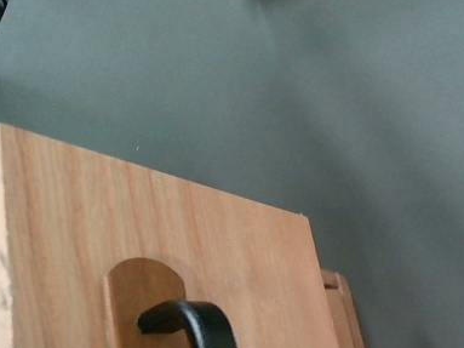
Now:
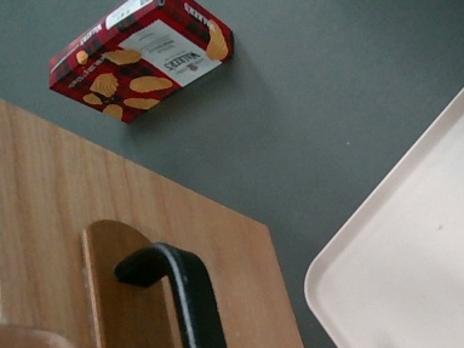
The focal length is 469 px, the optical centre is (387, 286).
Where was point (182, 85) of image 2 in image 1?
out of view
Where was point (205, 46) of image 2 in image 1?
out of view
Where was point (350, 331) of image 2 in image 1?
out of view
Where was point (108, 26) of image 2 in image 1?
out of view
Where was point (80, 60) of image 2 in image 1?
out of view
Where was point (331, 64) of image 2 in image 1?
out of view
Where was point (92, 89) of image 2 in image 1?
out of view
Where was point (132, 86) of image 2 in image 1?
out of view
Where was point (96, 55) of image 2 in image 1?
out of view
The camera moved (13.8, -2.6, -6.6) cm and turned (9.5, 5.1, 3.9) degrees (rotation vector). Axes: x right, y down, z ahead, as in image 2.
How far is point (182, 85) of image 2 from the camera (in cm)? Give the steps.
Same point in image 1: out of view, so can't triangulate
Depth by eye ~ 58.6 cm
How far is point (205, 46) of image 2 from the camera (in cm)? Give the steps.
Same point in image 1: out of view, so can't triangulate
Depth by eye ~ 53.1 cm
